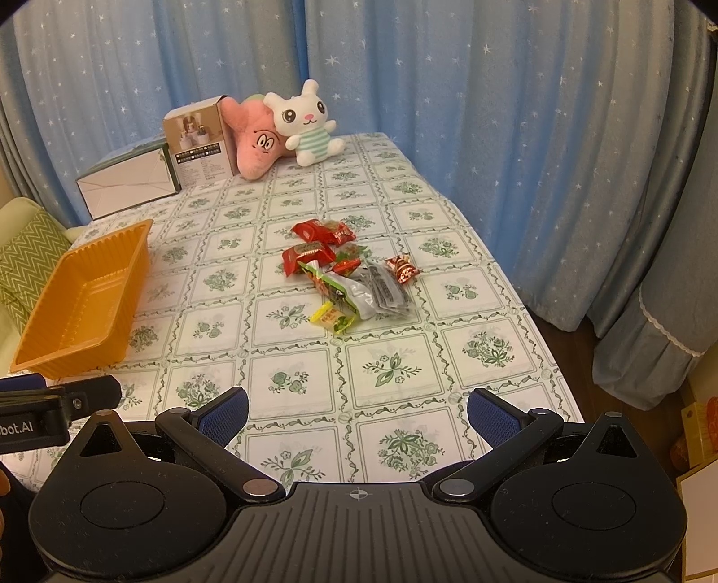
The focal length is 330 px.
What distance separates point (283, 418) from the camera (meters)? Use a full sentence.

In camera coordinates, point (283, 418) has a depth of 0.296 meters.

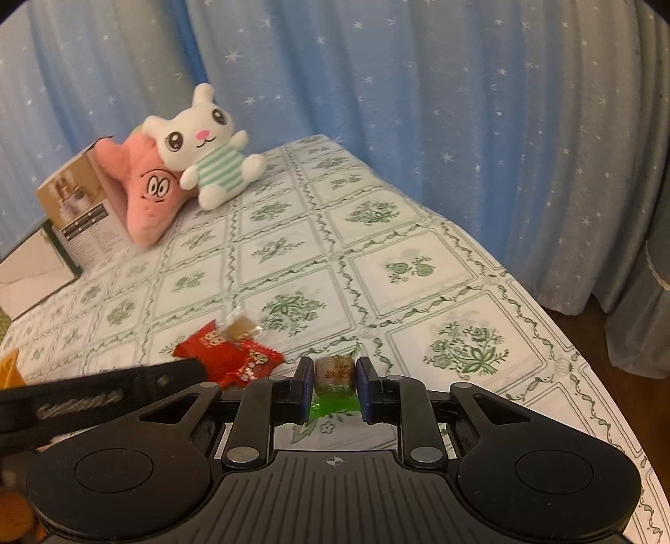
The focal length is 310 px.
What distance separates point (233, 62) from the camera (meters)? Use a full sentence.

In camera coordinates, point (233, 62) has a depth of 0.461 meters.

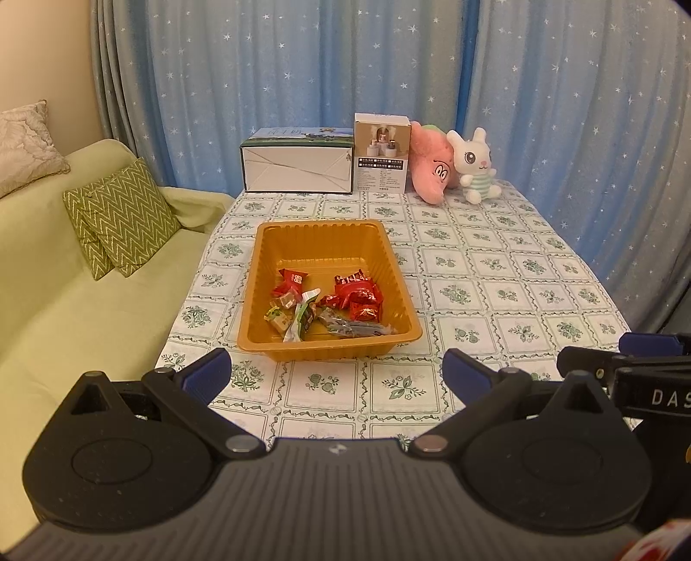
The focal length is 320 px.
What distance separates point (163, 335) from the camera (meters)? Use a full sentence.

In camera coordinates, point (163, 335) has a depth of 0.875 meters.

